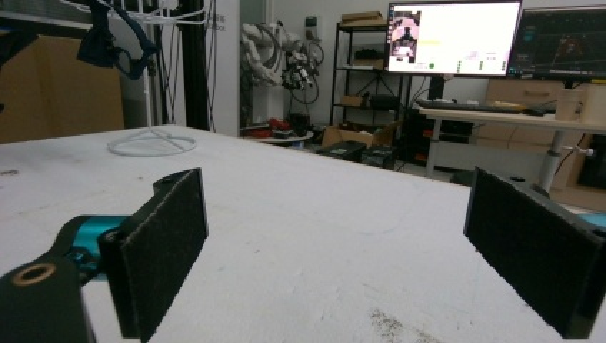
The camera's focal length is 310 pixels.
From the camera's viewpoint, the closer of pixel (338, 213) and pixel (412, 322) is pixel (412, 322).
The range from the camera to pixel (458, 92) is 2.744 m.
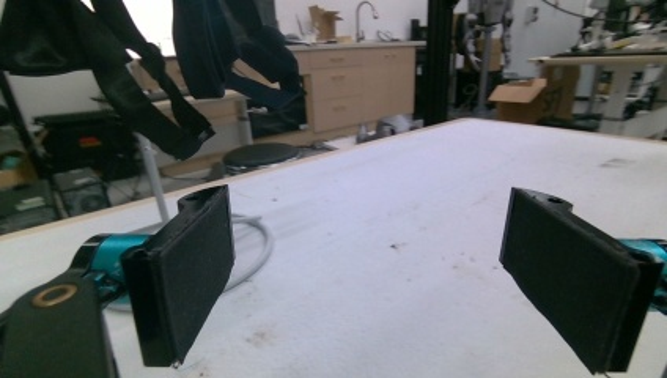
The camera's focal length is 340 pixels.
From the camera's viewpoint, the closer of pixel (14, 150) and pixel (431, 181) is pixel (431, 181).
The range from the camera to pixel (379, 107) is 3.442 m.
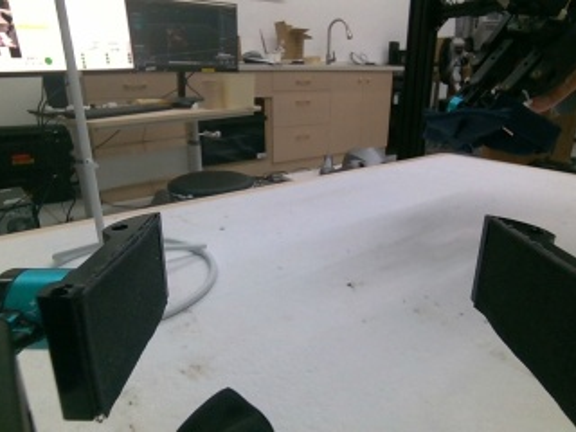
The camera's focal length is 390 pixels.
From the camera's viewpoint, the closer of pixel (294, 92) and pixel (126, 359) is pixel (126, 359).
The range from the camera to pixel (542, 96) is 0.304 m.
